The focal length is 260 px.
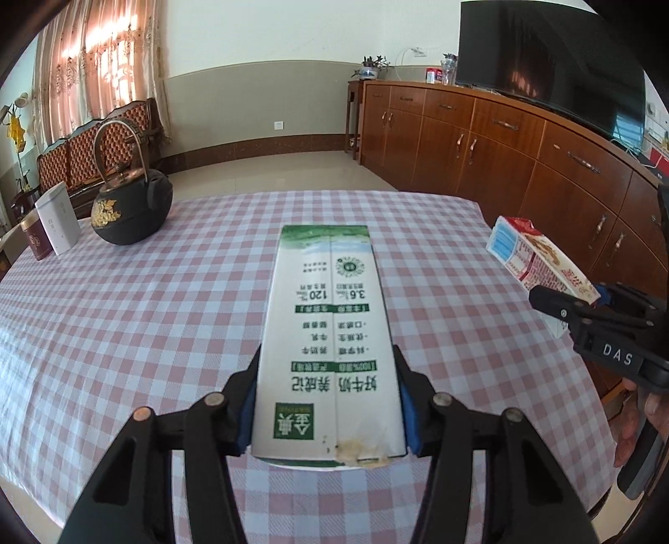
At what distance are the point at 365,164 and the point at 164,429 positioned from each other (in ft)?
7.239

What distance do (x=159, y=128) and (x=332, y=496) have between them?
258.0cm

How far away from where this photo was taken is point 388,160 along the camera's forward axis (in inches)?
63.87

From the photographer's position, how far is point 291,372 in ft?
0.297

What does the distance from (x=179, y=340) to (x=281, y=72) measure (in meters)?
2.489

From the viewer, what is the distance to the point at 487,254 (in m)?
0.294

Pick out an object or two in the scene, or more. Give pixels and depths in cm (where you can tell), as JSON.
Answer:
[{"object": "white tin", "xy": [58, 218]}, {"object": "green-and-white milk carton", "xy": [326, 335], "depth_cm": 10.2}, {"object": "black iron teapot", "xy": [131, 209], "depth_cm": 26.1}, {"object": "red-and-white carton", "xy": [539, 268], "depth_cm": 14.3}, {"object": "checked tablecloth", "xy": [125, 327], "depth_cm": 19.6}, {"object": "dark red tin", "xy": [35, 241]}]

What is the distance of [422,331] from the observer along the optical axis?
0.673ft

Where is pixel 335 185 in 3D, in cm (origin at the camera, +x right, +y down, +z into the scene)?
(5.4, -68.0, 165.1)

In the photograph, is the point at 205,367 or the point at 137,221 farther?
the point at 137,221

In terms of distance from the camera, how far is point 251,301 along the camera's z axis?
0.228 meters

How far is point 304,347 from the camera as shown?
9.8cm

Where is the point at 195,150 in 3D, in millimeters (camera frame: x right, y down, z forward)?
(-1257, -1289, 1961)

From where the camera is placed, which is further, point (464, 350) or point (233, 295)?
point (233, 295)

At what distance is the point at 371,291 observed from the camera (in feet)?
0.384

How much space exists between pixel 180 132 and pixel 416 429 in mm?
2659

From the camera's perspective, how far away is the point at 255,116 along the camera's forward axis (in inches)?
76.31

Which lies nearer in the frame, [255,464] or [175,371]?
[255,464]
